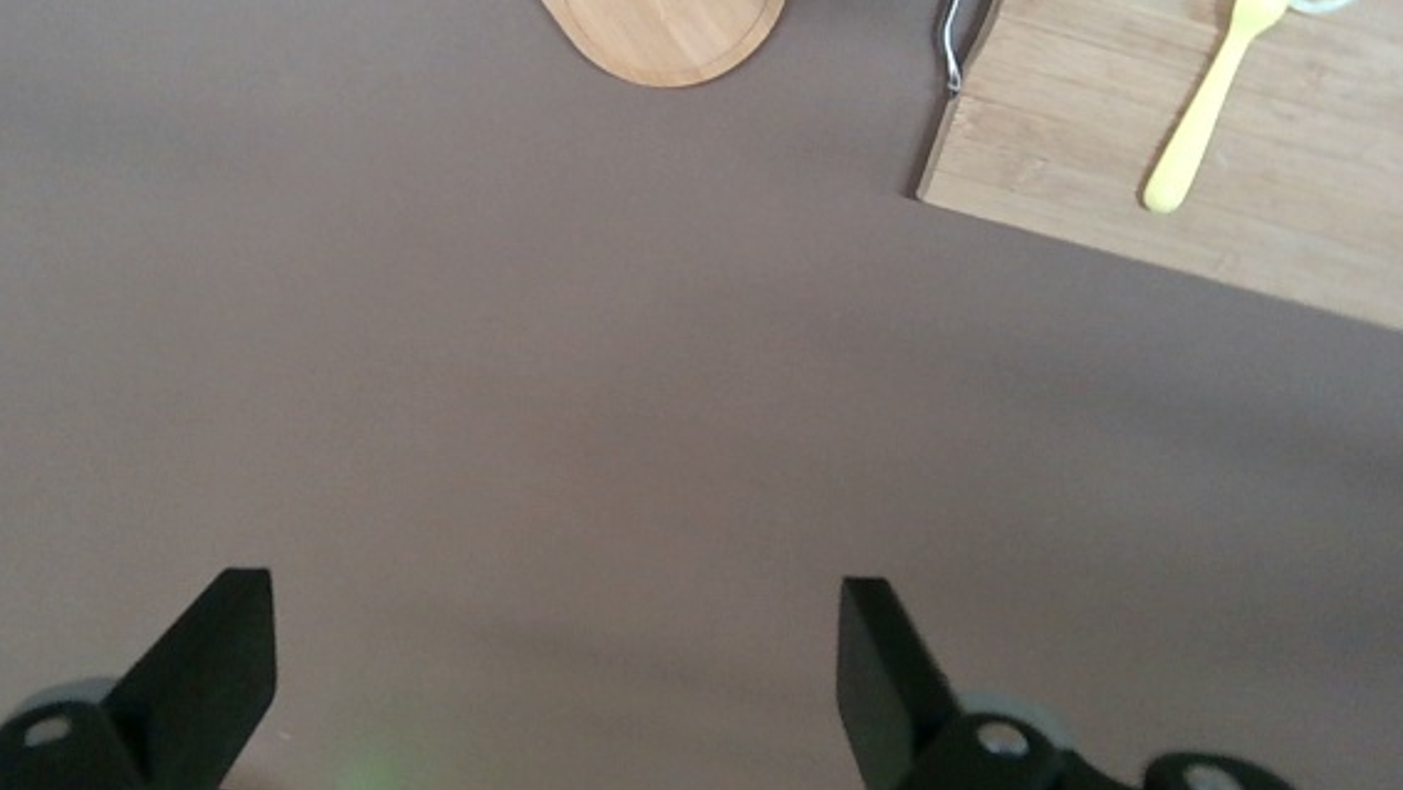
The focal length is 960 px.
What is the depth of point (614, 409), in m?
0.613
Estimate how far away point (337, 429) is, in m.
0.623
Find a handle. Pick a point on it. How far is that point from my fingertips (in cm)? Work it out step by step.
Where the fingertips would meet: pixel (558, 630), depth ≈ 16.4 cm
Handle: pixel (1174, 172), depth ≈ 54.0 cm
Forward = object depth − fingertip depth = 54.0 − 16.4 = 37.6 cm
Right of the fingertips ≈ 32.5 cm
Down from the fingertips ≈ -11.6 cm
Straight-line distance = √(forward² + right² + down²) = √(37.6² + 32.5² + (-11.6)²) = 51.0 cm
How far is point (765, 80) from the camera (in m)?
0.556
